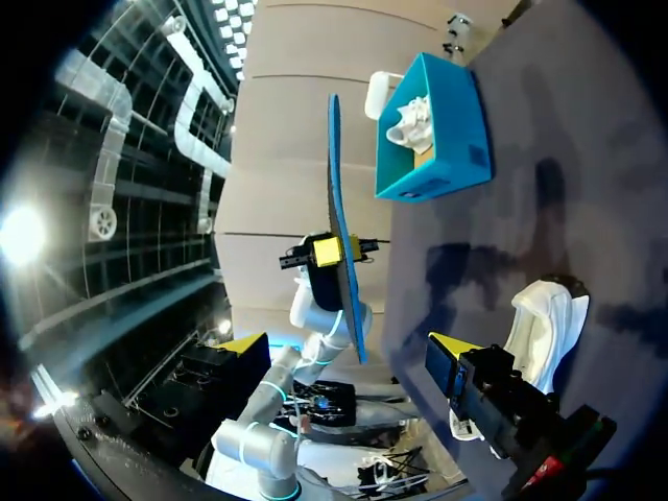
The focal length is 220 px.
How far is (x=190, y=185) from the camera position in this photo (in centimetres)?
469.1

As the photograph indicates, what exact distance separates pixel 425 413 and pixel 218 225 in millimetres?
1728

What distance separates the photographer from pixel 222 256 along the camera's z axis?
1588mm

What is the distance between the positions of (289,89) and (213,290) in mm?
6372

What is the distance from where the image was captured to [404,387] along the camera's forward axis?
26.23 inches

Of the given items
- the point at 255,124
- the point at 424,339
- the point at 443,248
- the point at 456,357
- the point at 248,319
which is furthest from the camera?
the point at 248,319

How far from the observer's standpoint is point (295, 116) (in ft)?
5.01

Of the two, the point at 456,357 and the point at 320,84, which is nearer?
the point at 456,357

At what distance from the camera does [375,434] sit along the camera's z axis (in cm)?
216.1

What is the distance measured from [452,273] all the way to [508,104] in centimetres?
40.6

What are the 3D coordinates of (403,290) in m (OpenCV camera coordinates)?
(0.198, 0.124, 0.778)

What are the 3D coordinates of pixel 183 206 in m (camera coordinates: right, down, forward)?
(-4.474, -1.364, 4.588)

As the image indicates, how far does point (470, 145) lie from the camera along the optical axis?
33.2 cm

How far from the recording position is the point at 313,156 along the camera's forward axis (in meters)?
1.70

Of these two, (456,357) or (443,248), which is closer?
(456,357)

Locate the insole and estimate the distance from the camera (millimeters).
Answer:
[344, 240], 166 millimeters

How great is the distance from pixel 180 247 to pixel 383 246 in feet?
19.07

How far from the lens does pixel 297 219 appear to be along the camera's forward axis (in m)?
1.62
